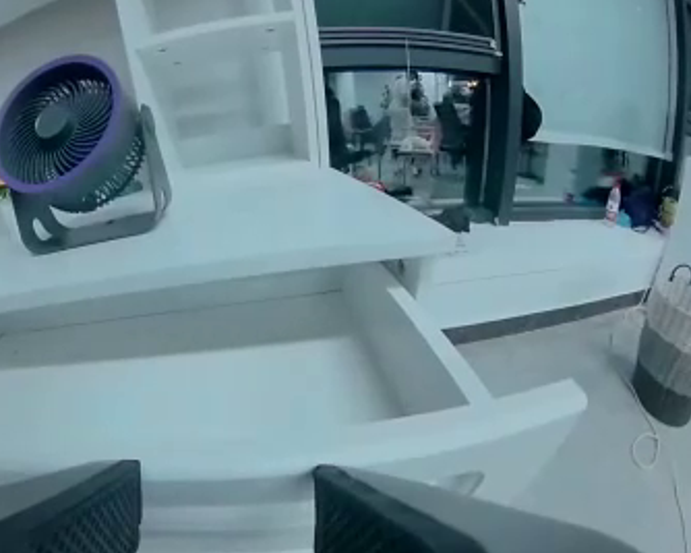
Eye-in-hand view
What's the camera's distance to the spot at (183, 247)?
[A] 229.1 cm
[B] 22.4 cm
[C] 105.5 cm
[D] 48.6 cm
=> B
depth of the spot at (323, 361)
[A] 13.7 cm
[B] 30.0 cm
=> B
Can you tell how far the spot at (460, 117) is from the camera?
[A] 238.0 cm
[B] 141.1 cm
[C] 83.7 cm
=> B
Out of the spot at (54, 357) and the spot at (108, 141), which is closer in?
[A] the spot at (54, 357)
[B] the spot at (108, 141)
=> B
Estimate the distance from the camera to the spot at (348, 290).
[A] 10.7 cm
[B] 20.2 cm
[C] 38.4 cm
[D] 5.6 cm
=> C
